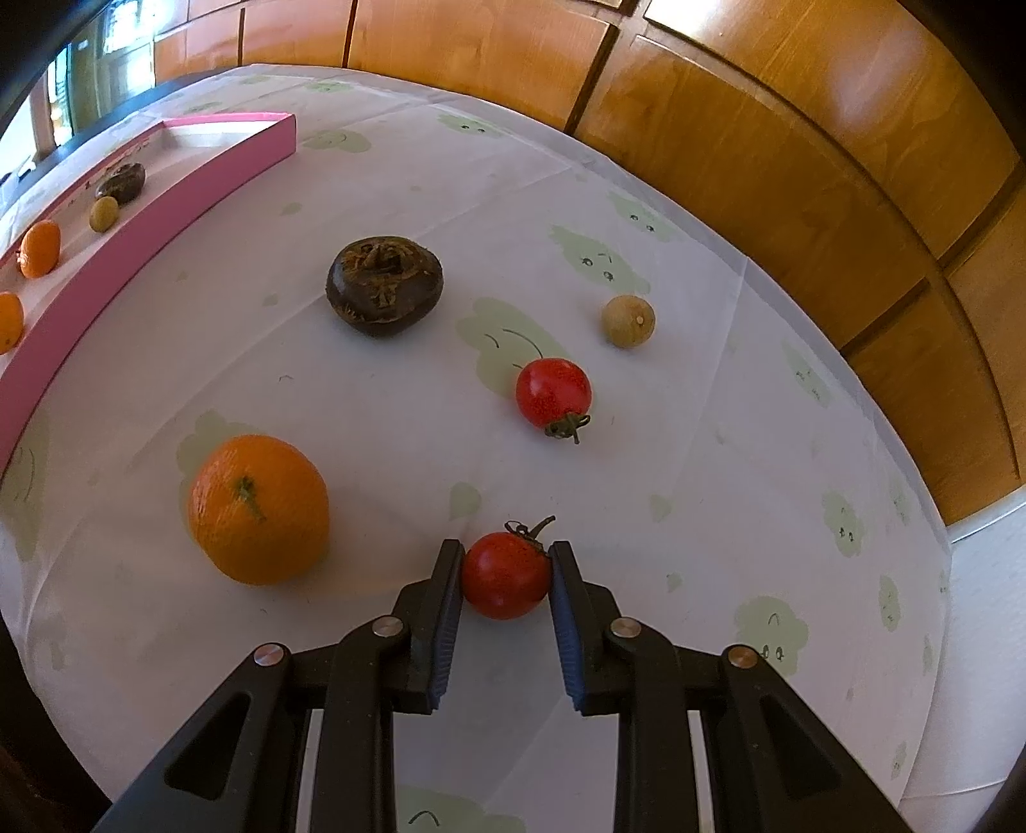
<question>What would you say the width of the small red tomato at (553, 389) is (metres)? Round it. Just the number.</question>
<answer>0.03</answer>
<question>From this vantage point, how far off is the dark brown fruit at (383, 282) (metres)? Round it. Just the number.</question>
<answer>0.13</answer>
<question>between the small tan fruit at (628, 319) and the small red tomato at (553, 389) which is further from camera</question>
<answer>small tan fruit</answer>
